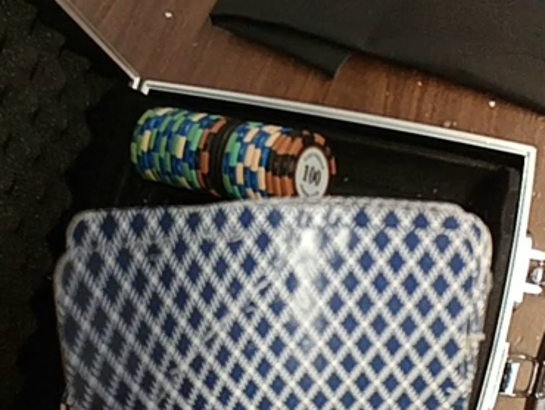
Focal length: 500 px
What is the distance between the camera and the point at x=360, y=369? Report lengths in m. Tell me briefly.
Answer:
Somewhere near 0.063 metres.
What is the distance between the camera and the point at x=305, y=249? Report lengths in m. Tell me briefly.
Answer:
0.060 metres.
How far is it from the point at x=305, y=249 over to the point at x=44, y=210? Report lengths in m. Tell me briefly.
Answer:
The distance is about 0.204 metres.
What depth does the camera see the point at x=153, y=149 at? Report lengths in m. Tell me briefly.
Answer:
Roughly 0.238 metres.
How far is it from the point at x=464, y=47 over to the point at x=360, y=369? Report lengths in m. Tell me briefly.
Answer:
Around 0.225 metres.
